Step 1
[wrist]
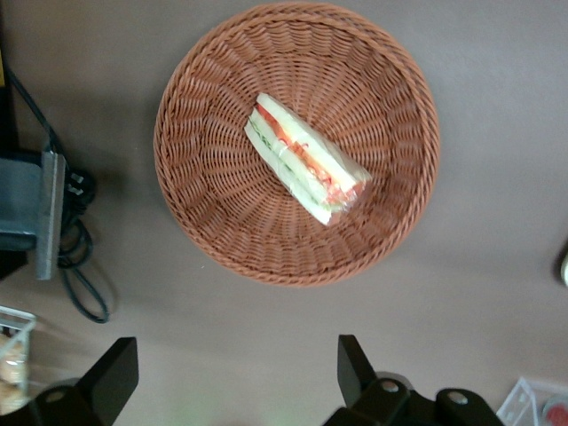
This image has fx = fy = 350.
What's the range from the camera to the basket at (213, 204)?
41.4 centimetres
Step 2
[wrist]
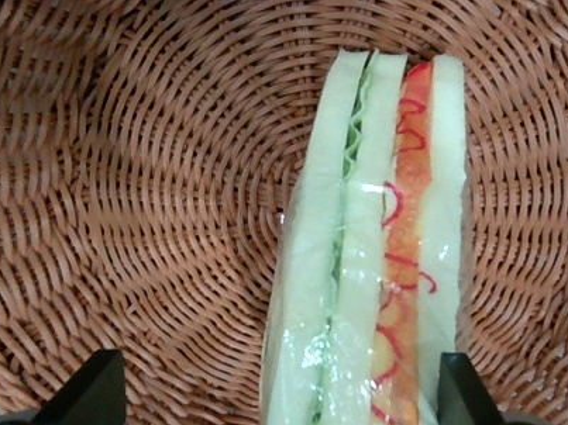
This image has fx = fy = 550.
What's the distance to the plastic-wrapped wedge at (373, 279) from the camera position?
14.8 centimetres
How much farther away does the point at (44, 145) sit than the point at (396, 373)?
9.0 centimetres
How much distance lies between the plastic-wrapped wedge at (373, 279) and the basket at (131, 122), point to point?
13.6 centimetres
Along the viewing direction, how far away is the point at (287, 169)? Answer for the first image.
32.0 centimetres
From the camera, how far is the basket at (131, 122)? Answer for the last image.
23.6 centimetres
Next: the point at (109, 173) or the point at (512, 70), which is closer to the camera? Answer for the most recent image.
the point at (512, 70)
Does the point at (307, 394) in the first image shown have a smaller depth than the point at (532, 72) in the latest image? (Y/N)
N
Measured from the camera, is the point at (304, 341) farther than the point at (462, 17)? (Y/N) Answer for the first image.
Y
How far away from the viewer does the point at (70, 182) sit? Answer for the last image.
24.6 centimetres
